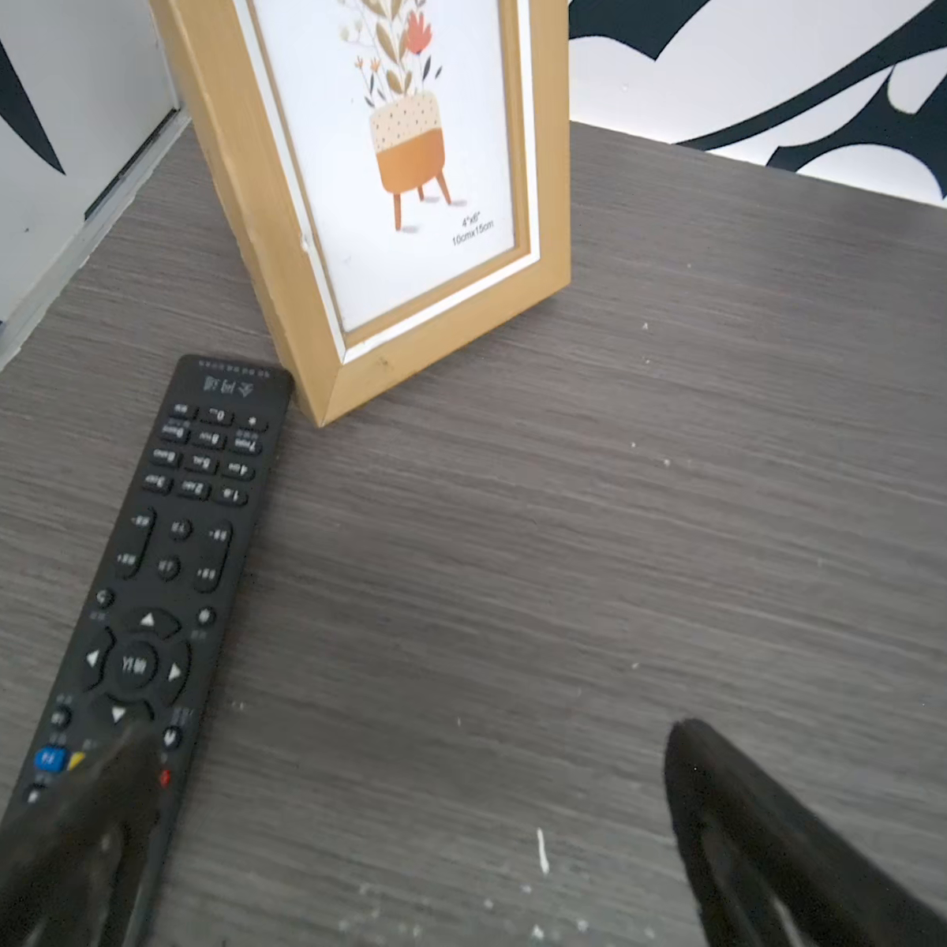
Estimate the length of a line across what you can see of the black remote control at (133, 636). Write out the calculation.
Actual span: about 4.6 cm
Edges: (78, 621), (218, 659)
Apparent span = sqrt((218 - 78)^2 + (659 - 621)^2) = 145 px
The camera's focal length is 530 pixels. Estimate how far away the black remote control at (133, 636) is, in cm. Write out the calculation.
Depth = focal length * actual span / apparent span = 530 * 4.6 / 145 = 16.8 cm
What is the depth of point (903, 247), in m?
0.317
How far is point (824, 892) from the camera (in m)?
0.061
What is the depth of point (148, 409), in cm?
22.3
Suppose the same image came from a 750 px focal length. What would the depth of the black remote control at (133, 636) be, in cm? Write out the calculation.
Depth = focal length * actual span / apparent span = 750 * 4.6 / 145 = 23.8 cm
